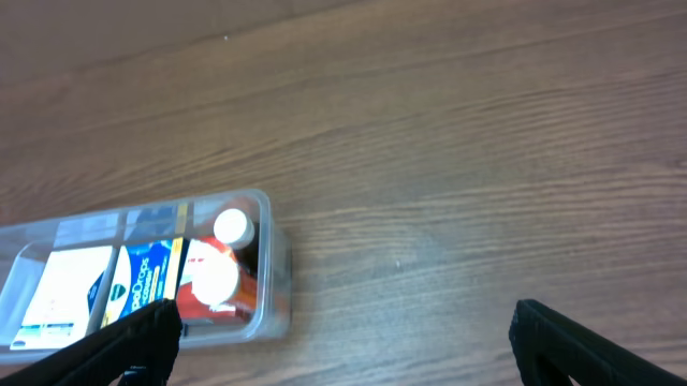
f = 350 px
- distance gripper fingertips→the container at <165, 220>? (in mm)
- 328 mm
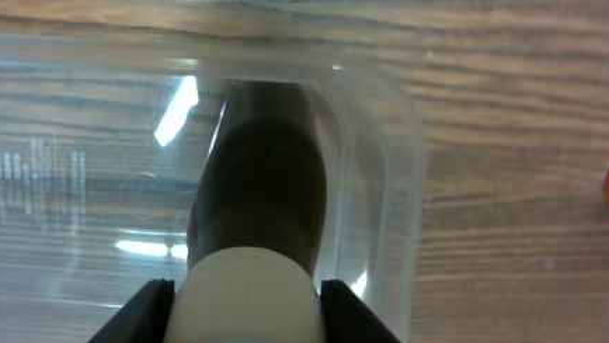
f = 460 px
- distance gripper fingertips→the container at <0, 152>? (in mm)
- 144 mm
